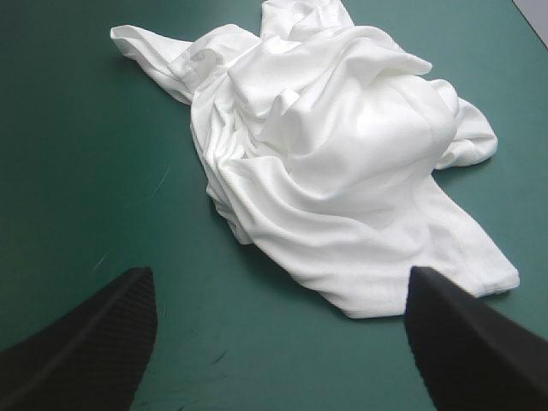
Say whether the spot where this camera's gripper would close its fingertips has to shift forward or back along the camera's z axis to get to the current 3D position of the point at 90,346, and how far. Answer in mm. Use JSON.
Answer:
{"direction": "back", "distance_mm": 38}

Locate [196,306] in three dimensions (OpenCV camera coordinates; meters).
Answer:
(-0.047, 0.074, 0.258)

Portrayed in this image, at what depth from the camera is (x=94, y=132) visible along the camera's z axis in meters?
0.362

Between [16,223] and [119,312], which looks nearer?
[119,312]

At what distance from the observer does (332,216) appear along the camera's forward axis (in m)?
0.257

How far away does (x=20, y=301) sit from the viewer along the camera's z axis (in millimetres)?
260

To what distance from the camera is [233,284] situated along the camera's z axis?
268 millimetres

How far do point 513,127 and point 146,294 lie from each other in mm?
359

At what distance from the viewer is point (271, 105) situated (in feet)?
0.988

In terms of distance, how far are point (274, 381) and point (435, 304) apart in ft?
0.509

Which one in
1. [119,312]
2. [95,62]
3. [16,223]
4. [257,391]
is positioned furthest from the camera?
[95,62]

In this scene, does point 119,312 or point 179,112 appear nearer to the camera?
point 119,312

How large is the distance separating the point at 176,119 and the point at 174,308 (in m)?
0.179

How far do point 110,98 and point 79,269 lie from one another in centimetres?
18.2

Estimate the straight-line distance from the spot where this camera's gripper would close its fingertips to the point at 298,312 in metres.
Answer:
0.141

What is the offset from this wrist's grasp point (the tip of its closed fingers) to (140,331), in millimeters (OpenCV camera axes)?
(-35, 6, -12)

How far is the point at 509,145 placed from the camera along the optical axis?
13.89 inches

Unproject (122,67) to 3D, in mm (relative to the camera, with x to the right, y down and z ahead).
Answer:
(-152, -119, 429)

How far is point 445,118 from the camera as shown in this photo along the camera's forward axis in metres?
0.266

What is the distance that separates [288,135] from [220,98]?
9.6cm

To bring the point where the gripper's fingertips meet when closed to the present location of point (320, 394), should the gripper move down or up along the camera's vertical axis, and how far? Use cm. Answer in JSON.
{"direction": "down", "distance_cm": 7.9}

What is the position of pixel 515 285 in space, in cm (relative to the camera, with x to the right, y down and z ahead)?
(14.9, 6.1, 26.2)

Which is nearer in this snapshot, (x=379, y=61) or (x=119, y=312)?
(x=119, y=312)

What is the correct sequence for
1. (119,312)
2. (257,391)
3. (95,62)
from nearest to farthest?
(119,312) < (257,391) < (95,62)

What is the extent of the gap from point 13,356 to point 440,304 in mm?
88

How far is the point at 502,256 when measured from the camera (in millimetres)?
274

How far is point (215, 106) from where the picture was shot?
1.118 feet
